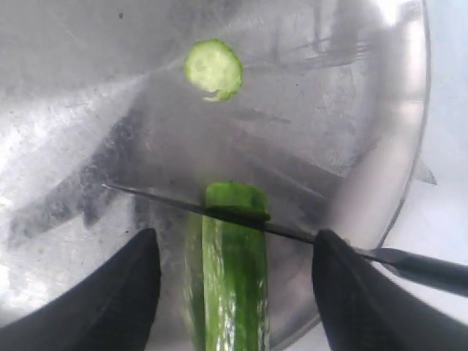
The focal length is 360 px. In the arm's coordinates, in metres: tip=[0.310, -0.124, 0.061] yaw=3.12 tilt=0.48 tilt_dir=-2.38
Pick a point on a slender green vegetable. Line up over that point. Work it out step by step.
Slender green vegetable: at (234, 278)
Going straight down, the gripper lands at: (236, 253)
Gap right in the image ≈ -0.002 m
Gap up in the image ≈ -0.008 m
Image right, in the arm's axes = (cos(yaw), sin(yaw)) = (cos(3.12), sin(3.12)) = (-1.000, 0.022)
Image up, in the arm's axes = (-sin(yaw), cos(yaw)) = (-0.022, -1.000)
Move = gap right × image right + gap up × image up = -0.002 × (-1.000, 0.022) + (-0.008) × (-0.022, -1.000) = (0.002, 0.008) m
New position = tip + move = (0.310, -0.124) + (0.002, 0.008) = (0.312, -0.116) m
Length of the move = √(0.002² + 0.008²) = 0.008 m
Lined up before moving (within 0.02 m)? 0.008 < 0.02, so yes
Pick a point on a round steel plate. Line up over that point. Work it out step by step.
Round steel plate: at (365, 110)
Going straight down, the gripper lands at: (236, 253)
Gap right in the image ≈ 0.081 m
Gap up in the image ≈ 0.054 m
Image right, in the arm's axes = (cos(yaw), sin(yaw)) = (cos(3.12), sin(3.12)) = (-1.000, 0.022)
Image up, in the arm's axes = (-sin(yaw), cos(yaw)) = (-0.022, -1.000)
Move = gap right × image right + gap up × image up = 0.081 × (-1.000, 0.022) + 0.054 × (-0.022, -1.000) = (-0.082, -0.052) m
New position = tip + move = (0.310, -0.124) + (-0.082, -0.052) = (0.228, -0.176) m
Length of the move = √((-0.082)² + (-0.052)²) = 0.097 m
Lined up before moving (within 0.02 m)? 0.097 ≥ 0.02, so no
